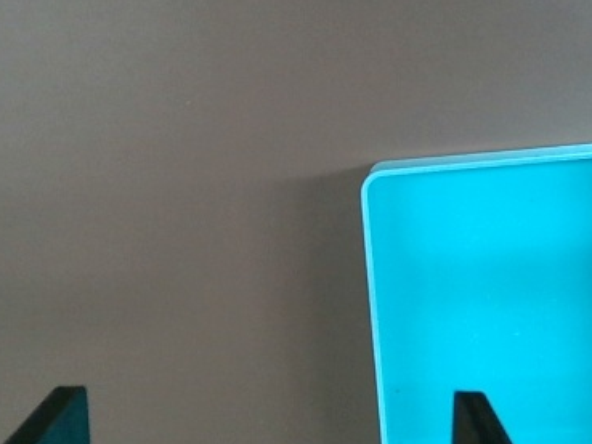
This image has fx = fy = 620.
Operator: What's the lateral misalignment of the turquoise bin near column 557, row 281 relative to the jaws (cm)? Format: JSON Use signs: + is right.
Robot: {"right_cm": 21.0}
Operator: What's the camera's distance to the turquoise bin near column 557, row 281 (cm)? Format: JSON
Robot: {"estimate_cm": 50.4}
